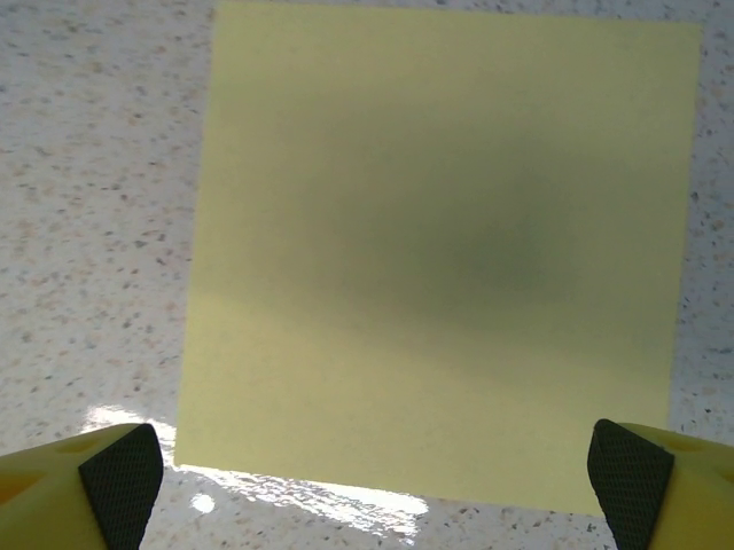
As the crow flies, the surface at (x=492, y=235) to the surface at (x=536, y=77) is 7 cm.
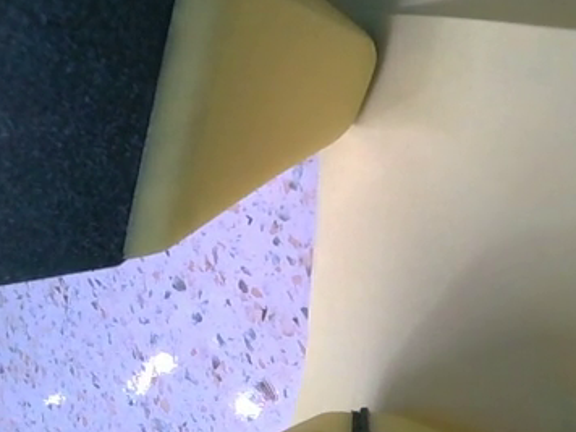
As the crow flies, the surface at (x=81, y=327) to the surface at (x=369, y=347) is 10 cm.
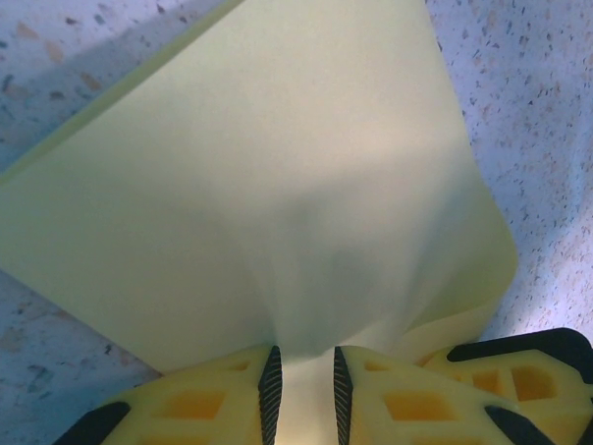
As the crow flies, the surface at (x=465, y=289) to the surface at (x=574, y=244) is 9 cm.
